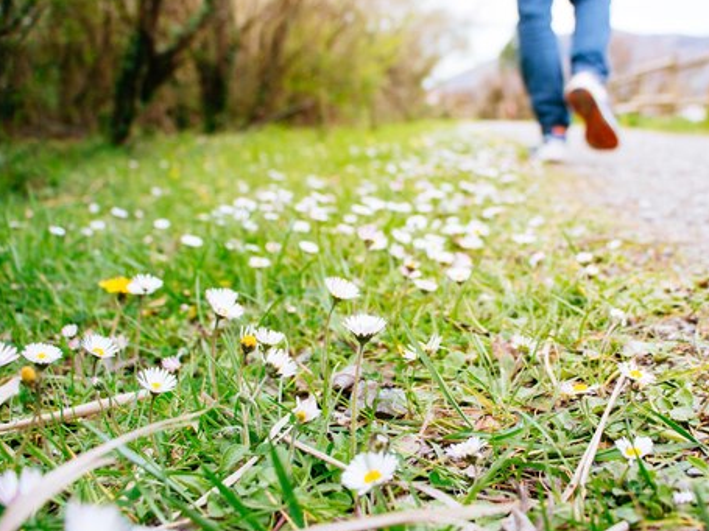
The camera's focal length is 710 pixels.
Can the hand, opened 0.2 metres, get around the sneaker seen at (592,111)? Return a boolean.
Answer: True
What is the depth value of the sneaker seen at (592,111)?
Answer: 2.17 metres.
